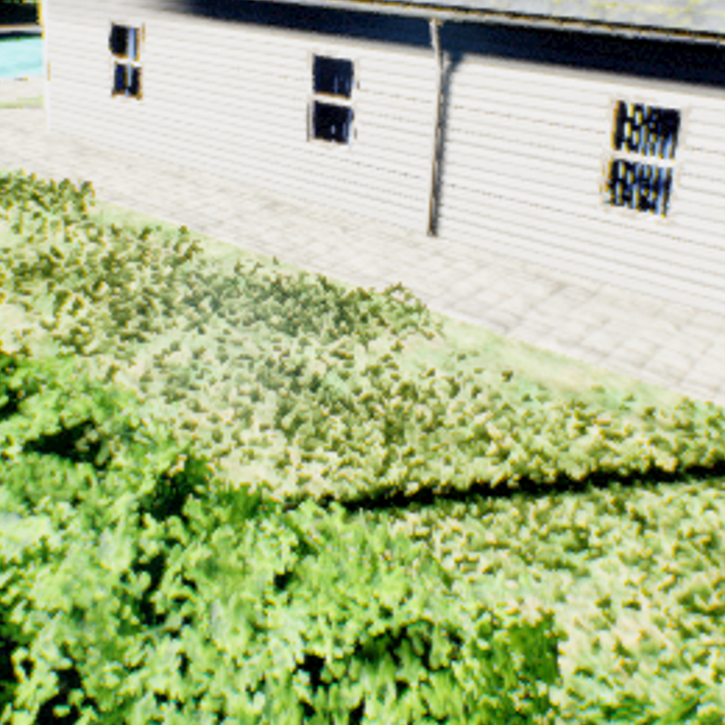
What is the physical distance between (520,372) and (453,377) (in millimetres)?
812

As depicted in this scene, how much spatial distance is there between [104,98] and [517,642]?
15.6 metres

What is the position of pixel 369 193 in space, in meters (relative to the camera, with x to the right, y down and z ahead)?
(0.09, -2.71, 13.83)

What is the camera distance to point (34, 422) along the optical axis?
15.7ft

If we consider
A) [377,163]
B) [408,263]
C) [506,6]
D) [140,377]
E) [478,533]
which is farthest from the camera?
[377,163]

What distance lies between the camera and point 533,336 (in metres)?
10.4

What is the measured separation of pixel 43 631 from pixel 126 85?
1479 cm

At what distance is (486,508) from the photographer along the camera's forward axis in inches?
290

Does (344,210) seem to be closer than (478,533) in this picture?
No

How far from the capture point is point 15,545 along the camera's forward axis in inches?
169

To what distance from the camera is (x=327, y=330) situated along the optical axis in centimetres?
1014

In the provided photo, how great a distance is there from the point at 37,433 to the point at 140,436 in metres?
0.57

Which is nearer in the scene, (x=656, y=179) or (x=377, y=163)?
(x=656, y=179)

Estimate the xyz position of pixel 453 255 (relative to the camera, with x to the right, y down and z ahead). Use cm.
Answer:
(128, -159, 1272)

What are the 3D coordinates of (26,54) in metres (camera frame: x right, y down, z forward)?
(-13.65, -12.44, 33.99)

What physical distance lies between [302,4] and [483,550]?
29.9 ft

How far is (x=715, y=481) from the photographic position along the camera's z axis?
804 centimetres

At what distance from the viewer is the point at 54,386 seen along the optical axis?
5.06m

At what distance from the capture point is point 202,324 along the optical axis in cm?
1013

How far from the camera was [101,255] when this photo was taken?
39.0ft

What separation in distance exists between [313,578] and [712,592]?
3.84 metres

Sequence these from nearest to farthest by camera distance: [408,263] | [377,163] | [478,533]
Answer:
[478,533], [408,263], [377,163]

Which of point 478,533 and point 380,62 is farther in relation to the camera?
point 380,62
